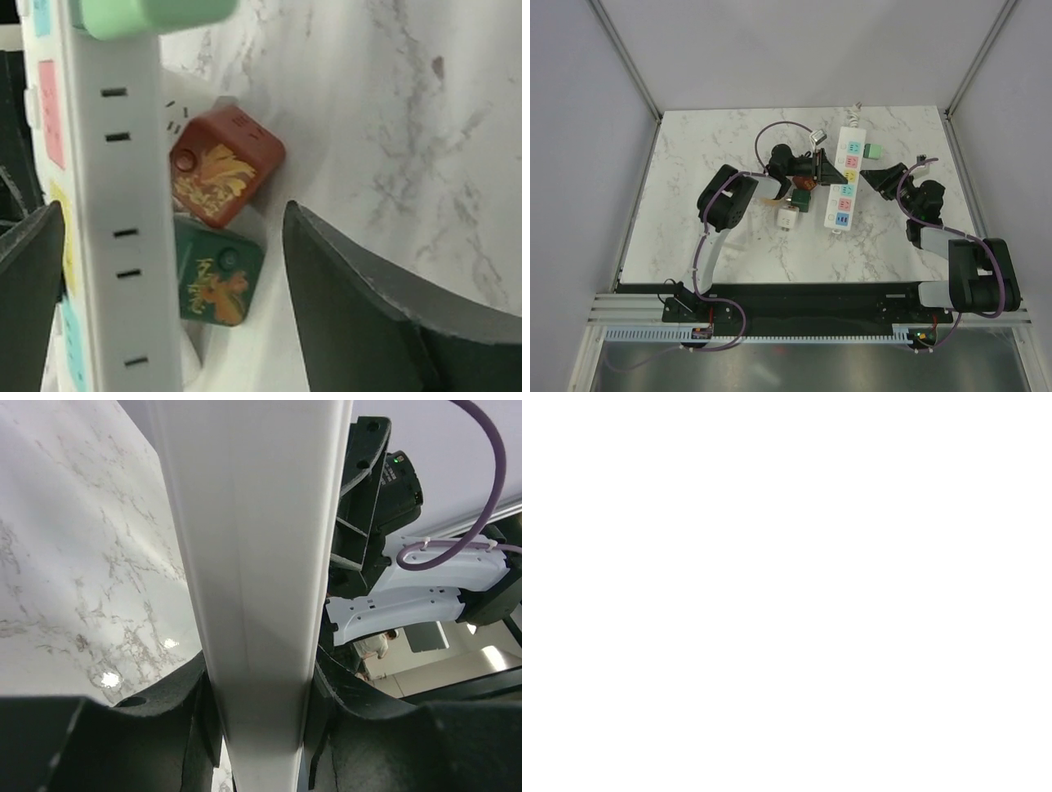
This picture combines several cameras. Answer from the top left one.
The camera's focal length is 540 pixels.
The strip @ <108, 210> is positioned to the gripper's left.
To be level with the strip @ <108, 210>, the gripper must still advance 6 mm.
